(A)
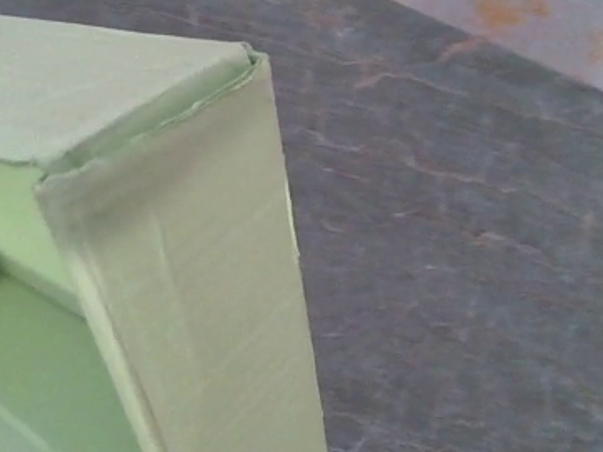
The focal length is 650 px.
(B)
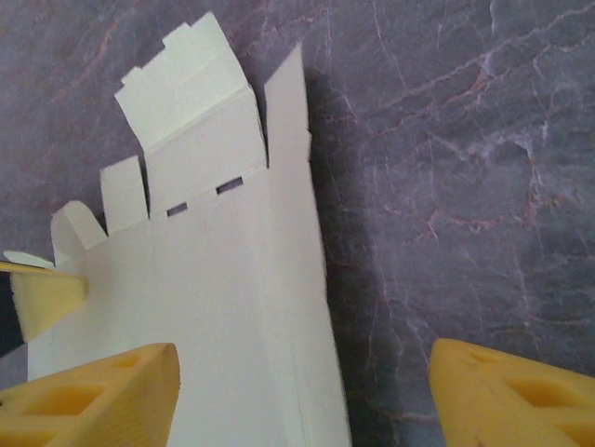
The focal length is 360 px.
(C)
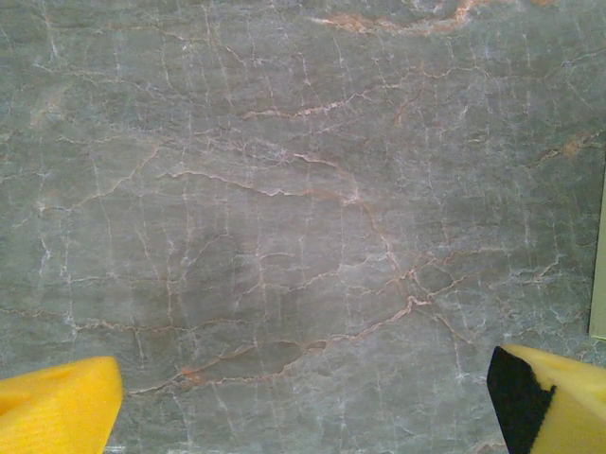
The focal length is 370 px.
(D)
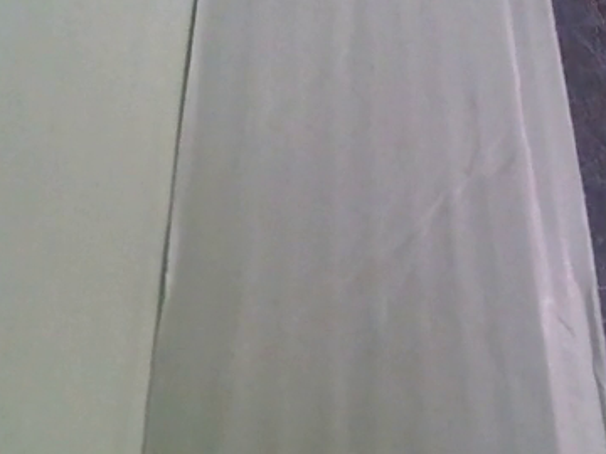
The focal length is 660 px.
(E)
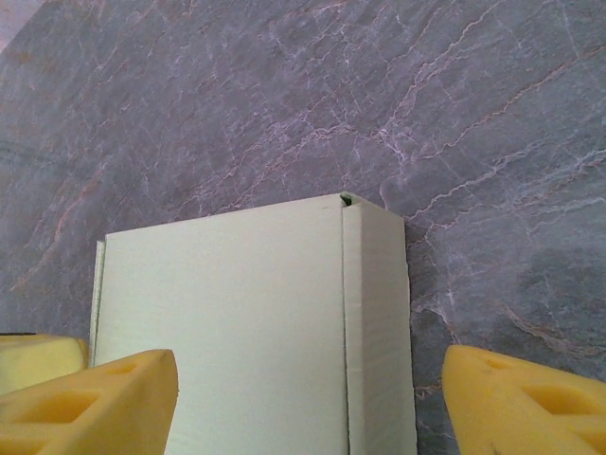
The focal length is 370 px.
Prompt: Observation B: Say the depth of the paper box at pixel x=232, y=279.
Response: 18.2cm

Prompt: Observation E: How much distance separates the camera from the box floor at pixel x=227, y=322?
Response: 13.3cm

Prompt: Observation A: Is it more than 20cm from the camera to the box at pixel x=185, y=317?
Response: no

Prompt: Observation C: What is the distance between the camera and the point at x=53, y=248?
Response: 17.1cm

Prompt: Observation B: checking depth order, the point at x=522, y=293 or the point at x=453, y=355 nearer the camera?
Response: the point at x=453, y=355

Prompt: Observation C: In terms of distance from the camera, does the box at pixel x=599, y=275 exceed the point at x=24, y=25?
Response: yes

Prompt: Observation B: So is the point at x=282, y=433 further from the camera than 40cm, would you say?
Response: no

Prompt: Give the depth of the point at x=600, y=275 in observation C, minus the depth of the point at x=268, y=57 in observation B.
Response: 5.4cm

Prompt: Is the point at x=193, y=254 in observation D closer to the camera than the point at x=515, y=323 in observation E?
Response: yes

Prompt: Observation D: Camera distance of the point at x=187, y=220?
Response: 5.2cm

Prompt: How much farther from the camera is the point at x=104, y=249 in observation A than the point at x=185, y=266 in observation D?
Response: 3.1cm

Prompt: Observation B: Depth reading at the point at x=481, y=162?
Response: 12.4cm

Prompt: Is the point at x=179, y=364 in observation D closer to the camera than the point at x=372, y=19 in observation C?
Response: yes

